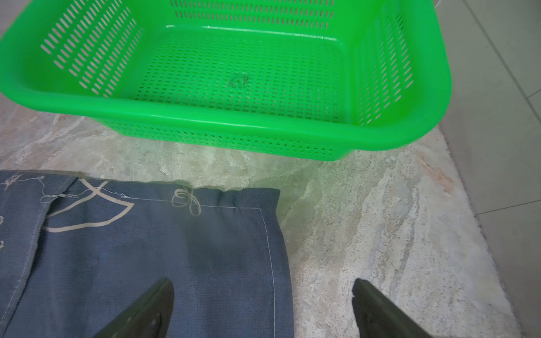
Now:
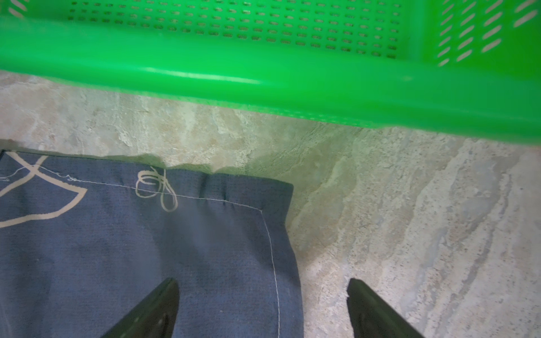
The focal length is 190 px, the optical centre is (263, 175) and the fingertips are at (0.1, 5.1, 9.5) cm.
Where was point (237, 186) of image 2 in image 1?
[244, 195]
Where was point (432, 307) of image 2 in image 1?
[383, 280]
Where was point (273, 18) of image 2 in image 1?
[264, 101]
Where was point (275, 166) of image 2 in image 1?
[267, 186]
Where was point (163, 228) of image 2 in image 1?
[189, 229]
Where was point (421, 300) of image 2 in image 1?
[375, 275]
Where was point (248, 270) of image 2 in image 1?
[250, 259]
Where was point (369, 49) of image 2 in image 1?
[322, 118]
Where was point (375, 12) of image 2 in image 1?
[323, 99]
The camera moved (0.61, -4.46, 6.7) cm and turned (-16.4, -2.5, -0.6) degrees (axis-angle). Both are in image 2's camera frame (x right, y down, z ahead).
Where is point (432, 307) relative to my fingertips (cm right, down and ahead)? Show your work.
In image 1: (383, 280)
Lens distortion: small
Without the rotation = (383, 280) rotated by (16.4, 2.5, 0.6) degrees = (381, 220)
Parallax in y = 220 - 307 = -87 px
Pixels from centre = 220 - 175 = 45 px
Depth = (focal length * move down - pixels from centre * move ahead) / parallax = (190 * (-4.46) - 45 * 6.7) / (-87) = (-847.4 - 301.5) / (-87) = -1148.9 / (-87) = 13.2 cm
Right of the camera ~ 11.8 cm
Down from the camera ~ 8.5 cm
Offset = (right, down, depth) - fingertips = (11.8, 8.5, 13.2) - (0.1, 5.1, 9.5) = (11.7, 3.4, 3.7) cm
Between the fingers? no
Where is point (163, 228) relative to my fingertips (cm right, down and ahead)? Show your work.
In image 1: (189, 229)
Lens distortion: small
Without the rotation = (189, 229) rotated by (16.4, 2.5, 0.6) degrees = (201, 172)
Parallax in y = 172 - 228 = -56 px
Pixels from centre = 172 - 175 = -3 px
Depth = (focal length * move down - pixels from centre * move ahead) / parallax = (190 * (-4.46) - (-3) * 6.7) / (-56) = (-847.4 - (-20.1)) / (-56) = -827.3 / (-56) = 14.8 cm
Right of the camera ~ -7.8 cm
Down from the camera ~ 3.8 cm
Offset = (right, down, depth) - fingertips = (-7.8, 3.8, 14.8) - (0.1, 5.1, 9.5) = (-7.9, -1.3, 5.3) cm
Between the fingers? no
